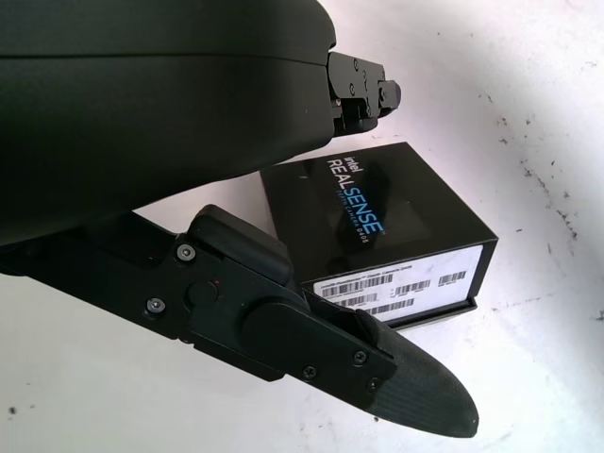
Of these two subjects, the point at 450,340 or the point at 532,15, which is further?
the point at 532,15

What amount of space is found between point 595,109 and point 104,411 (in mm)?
413

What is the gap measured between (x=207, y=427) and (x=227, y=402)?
1.6cm

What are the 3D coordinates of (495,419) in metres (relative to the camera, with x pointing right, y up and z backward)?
(0.109, -0.109, -0.204)

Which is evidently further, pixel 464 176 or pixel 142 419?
pixel 464 176

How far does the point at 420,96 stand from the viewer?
30.3cm

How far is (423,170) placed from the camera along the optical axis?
0.718ft

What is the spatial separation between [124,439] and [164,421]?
0.84 inches

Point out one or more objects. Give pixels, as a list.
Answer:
- box (377, 235)

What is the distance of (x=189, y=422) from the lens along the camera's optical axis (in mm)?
199

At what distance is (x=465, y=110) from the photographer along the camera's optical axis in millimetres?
299

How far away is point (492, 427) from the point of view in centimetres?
20.2

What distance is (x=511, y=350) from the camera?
22.0cm

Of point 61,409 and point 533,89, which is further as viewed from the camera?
point 533,89

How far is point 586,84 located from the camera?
314 mm

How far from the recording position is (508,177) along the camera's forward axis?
272 millimetres

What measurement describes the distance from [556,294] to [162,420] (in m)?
0.25

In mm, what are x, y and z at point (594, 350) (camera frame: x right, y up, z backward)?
(177, -76, -221)
